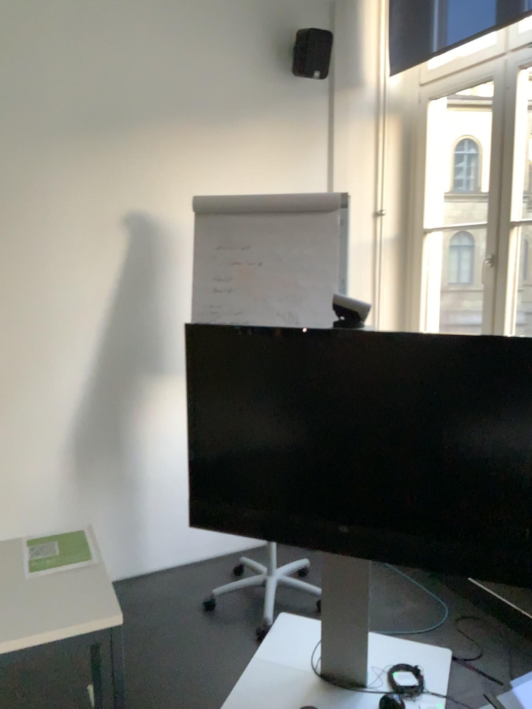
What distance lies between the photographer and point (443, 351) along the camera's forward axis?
198 centimetres

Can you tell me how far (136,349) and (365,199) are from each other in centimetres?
159

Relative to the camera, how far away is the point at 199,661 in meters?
2.44

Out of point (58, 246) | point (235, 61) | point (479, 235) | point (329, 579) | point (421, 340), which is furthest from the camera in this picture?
point (479, 235)

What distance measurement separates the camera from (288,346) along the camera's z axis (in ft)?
7.15

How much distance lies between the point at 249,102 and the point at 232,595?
247 centimetres

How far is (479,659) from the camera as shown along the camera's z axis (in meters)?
2.46

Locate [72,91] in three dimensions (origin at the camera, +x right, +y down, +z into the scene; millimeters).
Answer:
(-876, -1160, 2703)

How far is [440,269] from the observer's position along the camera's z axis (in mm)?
3760

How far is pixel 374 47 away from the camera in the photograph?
3352 mm

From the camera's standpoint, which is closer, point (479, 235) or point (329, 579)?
point (329, 579)

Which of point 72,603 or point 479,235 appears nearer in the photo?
point 72,603

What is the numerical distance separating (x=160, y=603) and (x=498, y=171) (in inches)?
106

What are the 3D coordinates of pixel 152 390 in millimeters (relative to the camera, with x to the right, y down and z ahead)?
(-577, 225, 3051)

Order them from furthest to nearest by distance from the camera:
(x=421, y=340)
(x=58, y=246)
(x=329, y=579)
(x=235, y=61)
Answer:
(x=235, y=61) → (x=58, y=246) → (x=329, y=579) → (x=421, y=340)

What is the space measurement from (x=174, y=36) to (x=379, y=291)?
1784 millimetres

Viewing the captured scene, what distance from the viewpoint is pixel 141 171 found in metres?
2.89

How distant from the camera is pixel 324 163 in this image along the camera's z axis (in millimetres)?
3334

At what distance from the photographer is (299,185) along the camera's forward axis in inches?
129

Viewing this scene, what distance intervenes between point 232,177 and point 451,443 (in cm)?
181

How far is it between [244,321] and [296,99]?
1344 mm

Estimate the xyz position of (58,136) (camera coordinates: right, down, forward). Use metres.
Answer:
(-0.94, -0.96, 2.70)

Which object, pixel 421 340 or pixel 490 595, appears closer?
pixel 421 340
